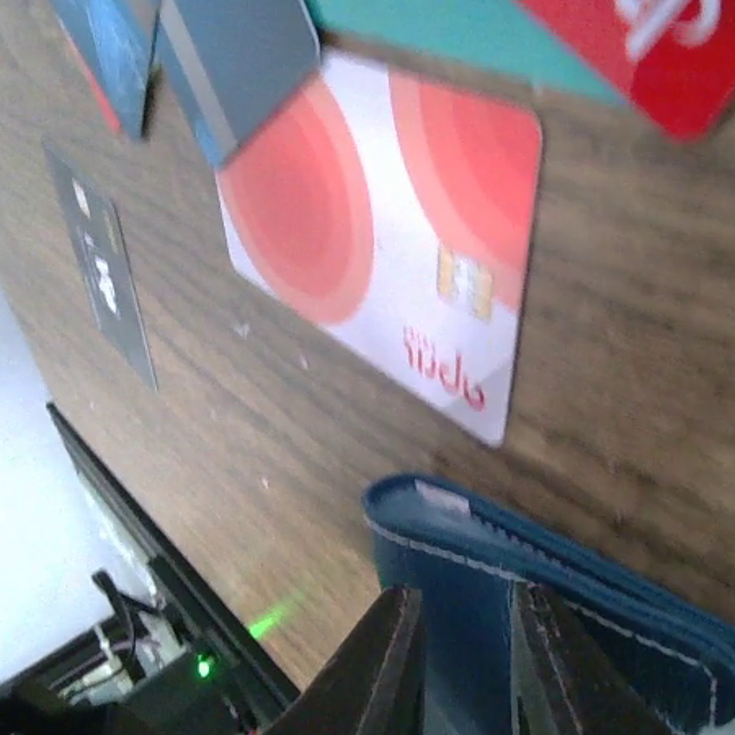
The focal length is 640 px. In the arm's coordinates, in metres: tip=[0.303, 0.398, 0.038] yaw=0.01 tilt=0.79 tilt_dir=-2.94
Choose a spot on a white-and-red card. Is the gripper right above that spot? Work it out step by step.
White-and-red card: at (681, 57)
Going straight down, the gripper lands at: (528, 571)
Gap right in the image ≈ 0.010 m
Gap up in the image ≈ 0.075 m
Image right, in the arm's axes = (cos(yaw), sin(yaw)) = (cos(0.01), sin(0.01)) = (1.000, 0.010)
Image up, in the arm's axes = (-sin(yaw), cos(yaw)) = (-0.010, 1.000)
Move = gap right · image right + gap up · image up = 0.010 · (1.000, 0.010) + 0.075 · (-0.010, 1.000) = (0.009, 0.075) m
Target = tip + move = (0.303, 0.398) + (0.009, 0.075) = (0.312, 0.473) m
Distance to move = √(0.009² + 0.075²) = 0.076 m
Lined up (within 0.02 m)? 0.076 ≥ 0.02, so no
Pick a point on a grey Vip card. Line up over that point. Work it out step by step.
Grey Vip card: at (90, 213)
Going straight down, the gripper lands at: (528, 571)
Gap right in the image ≈ -0.198 m
Gap up in the image ≈ 0.016 m
Image right, in the arm's axes = (cos(yaw), sin(yaw)) = (cos(0.01), sin(0.01)) = (1.000, 0.010)
Image up, in the arm's axes = (-sin(yaw), cos(yaw)) = (-0.010, 1.000)
Move = gap right · image right + gap up · image up = -0.198 · (1.000, 0.010) + 0.016 · (-0.010, 1.000) = (-0.198, 0.014) m
Target = tip + move = (0.303, 0.398) + (-0.198, 0.014) = (0.105, 0.412) m
Distance to move = √((-0.198)² + 0.014²) = 0.198 m
Lined up before the move (within 0.02 m)? 0.198 ≥ 0.02, so no
